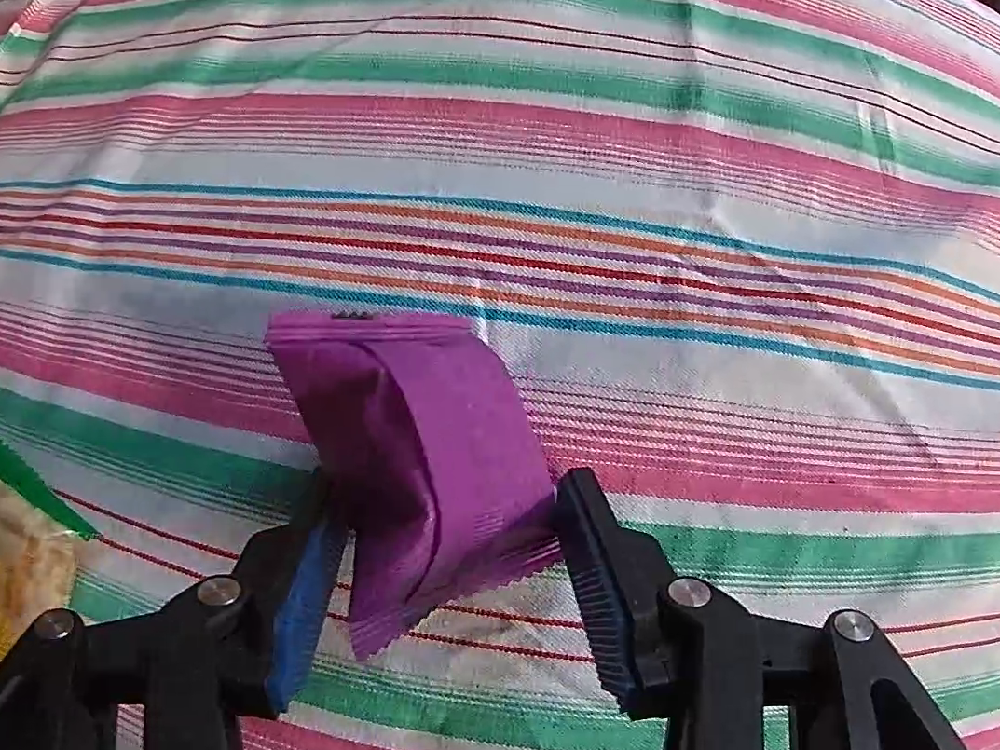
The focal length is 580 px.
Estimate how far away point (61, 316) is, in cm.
15.6
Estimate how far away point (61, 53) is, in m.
0.206
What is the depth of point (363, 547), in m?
0.097
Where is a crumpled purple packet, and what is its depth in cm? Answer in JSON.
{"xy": [424, 452], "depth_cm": 9.3}
